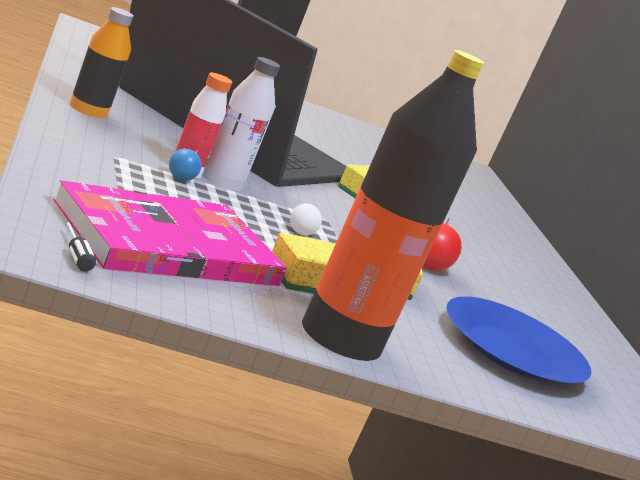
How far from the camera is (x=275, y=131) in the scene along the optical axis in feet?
4.886

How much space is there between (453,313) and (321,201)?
31.6 centimetres

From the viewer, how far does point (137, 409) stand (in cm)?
222.4

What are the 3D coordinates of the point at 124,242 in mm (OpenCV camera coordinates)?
(-189, 2, 1097)

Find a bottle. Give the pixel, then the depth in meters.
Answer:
(103,66), 1.456 meters

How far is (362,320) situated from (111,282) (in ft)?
0.799

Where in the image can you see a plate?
[518,341]

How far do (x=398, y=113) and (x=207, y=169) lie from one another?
425 mm

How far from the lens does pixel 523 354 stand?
1.302 m

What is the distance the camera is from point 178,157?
1.369 metres

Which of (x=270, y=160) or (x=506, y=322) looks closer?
(x=506, y=322)

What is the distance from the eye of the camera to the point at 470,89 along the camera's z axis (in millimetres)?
1056

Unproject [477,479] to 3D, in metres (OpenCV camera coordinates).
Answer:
(0.249, 0.379, 1.792)

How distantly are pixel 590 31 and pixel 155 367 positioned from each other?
1.132m

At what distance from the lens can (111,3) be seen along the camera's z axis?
538.3 centimetres

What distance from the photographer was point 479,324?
52.45 inches

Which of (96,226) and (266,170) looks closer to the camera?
(96,226)

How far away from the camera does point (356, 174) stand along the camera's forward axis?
5.269ft
